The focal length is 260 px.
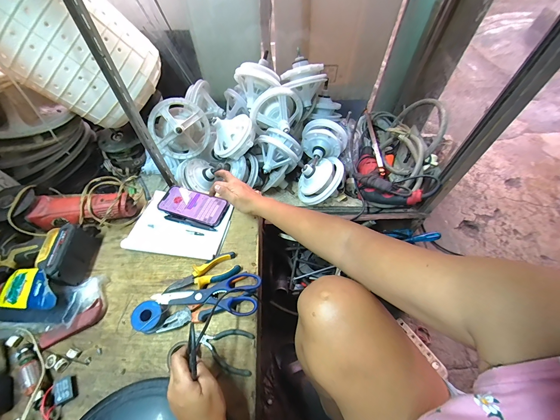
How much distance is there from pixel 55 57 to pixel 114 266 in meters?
0.46

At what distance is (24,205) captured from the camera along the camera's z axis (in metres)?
0.56

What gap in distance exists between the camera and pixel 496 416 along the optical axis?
0.20m

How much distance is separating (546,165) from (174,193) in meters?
1.57

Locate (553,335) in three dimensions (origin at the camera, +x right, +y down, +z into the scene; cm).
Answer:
(18.8, 8.6, 17.7)

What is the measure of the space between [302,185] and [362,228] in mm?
411

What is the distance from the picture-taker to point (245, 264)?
56.7cm

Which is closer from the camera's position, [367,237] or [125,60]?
[367,237]

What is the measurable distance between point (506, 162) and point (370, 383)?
1.34 m

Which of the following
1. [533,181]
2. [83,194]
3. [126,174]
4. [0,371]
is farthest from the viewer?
[533,181]

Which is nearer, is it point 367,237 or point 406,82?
point 367,237

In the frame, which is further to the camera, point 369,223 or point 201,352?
point 369,223

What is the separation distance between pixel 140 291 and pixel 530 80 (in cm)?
82.3

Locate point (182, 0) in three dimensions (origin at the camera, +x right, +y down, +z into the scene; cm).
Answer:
(-32.5, -69.6, 85.5)

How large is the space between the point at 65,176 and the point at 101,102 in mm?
305

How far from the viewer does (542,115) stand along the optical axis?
1.55 meters

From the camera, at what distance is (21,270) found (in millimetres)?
506

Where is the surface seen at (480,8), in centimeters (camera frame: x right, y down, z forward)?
(45.0, -45.2, 57.8)

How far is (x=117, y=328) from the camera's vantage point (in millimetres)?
494

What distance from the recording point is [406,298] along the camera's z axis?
303 millimetres

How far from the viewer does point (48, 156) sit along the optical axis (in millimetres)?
718

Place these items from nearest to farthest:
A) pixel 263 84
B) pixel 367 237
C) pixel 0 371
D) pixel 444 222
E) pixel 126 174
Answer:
pixel 367 237, pixel 0 371, pixel 263 84, pixel 126 174, pixel 444 222

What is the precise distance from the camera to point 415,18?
77.6 cm
